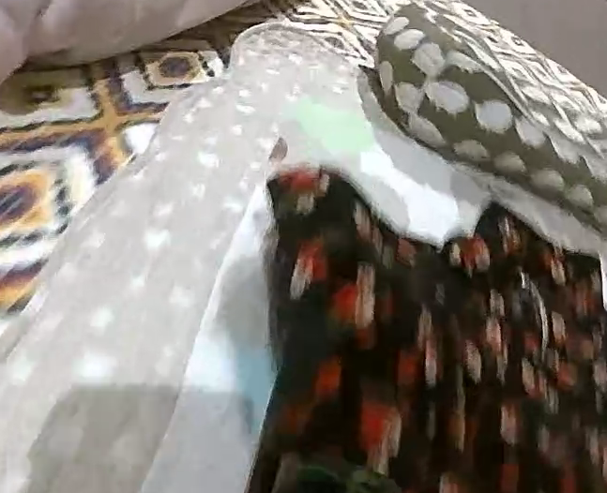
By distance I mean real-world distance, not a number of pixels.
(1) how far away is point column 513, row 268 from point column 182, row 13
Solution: 34.0 centimeters
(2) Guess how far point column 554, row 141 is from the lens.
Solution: 56.8 centimeters
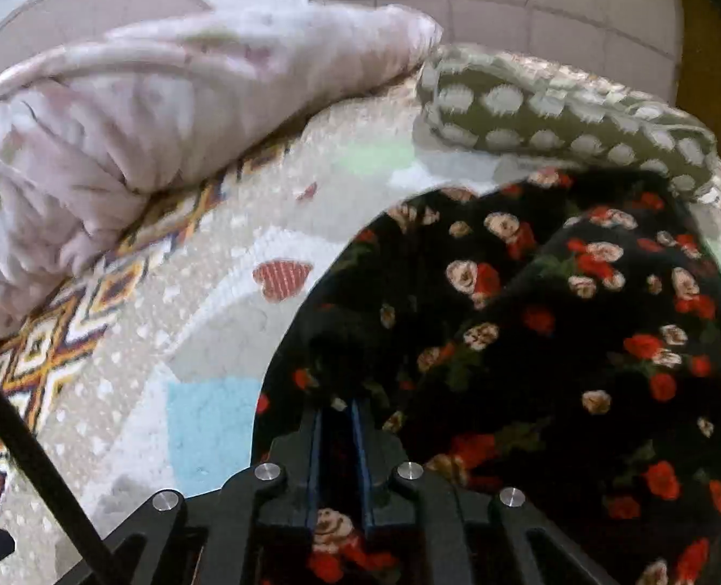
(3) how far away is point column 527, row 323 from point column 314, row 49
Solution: 45.4 centimeters
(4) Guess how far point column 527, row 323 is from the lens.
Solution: 9.7 centimeters
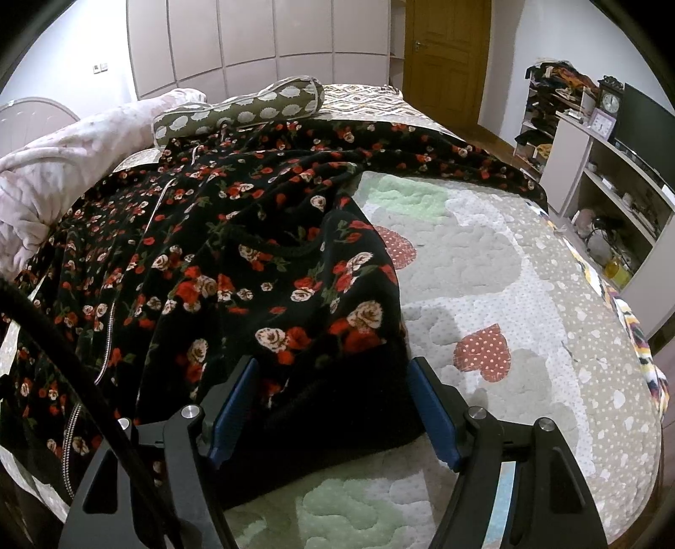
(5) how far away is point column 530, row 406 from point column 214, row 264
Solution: 22.9 centimeters
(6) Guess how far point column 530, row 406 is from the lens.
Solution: 12.1 centimeters
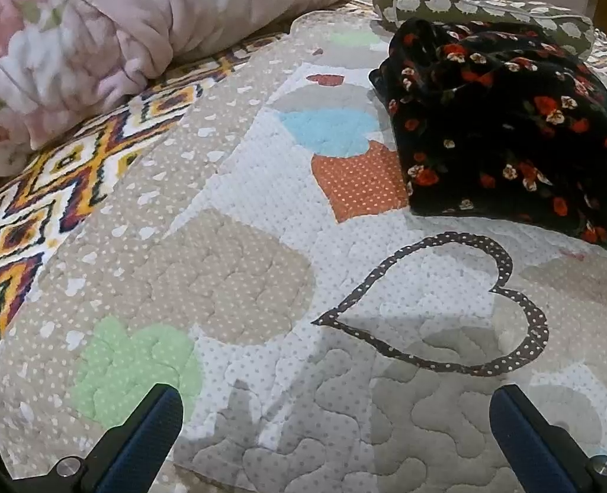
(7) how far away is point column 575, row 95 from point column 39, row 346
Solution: 37.0 centimeters
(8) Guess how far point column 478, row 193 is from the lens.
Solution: 21.2 centimeters
